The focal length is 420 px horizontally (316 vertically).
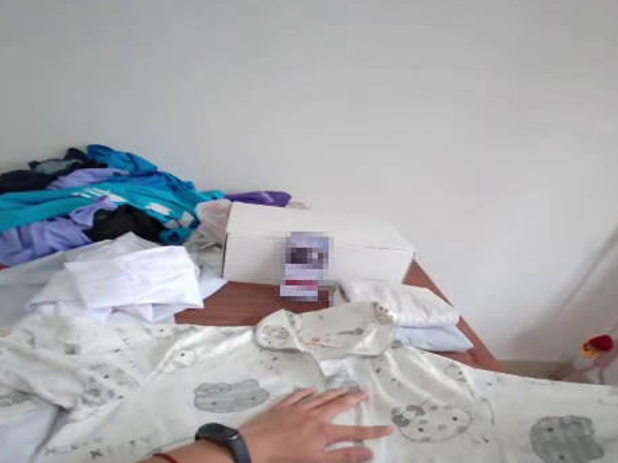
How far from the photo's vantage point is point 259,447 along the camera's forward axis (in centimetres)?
34.7

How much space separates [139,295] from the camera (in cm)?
59.9

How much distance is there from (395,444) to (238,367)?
227mm

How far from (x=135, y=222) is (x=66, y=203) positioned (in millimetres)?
115

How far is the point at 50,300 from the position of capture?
0.569 m

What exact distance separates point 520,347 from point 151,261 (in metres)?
1.447

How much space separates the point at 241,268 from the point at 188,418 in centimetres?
37.2

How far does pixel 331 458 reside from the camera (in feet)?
1.193

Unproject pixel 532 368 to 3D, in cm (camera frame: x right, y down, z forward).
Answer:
(91.3, 73.7, 153.0)

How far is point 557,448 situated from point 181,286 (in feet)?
1.829

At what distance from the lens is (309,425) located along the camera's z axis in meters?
0.385

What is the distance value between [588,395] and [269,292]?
0.521 m

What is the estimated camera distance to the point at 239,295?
71.2 cm

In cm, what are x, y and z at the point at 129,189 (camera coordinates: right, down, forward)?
(-36.1, -10.0, 90.8)

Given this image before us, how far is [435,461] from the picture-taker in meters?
0.379

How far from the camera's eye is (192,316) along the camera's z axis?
614 millimetres

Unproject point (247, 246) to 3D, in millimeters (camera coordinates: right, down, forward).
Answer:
(-104, 40, 729)

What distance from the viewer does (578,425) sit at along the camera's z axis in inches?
14.59
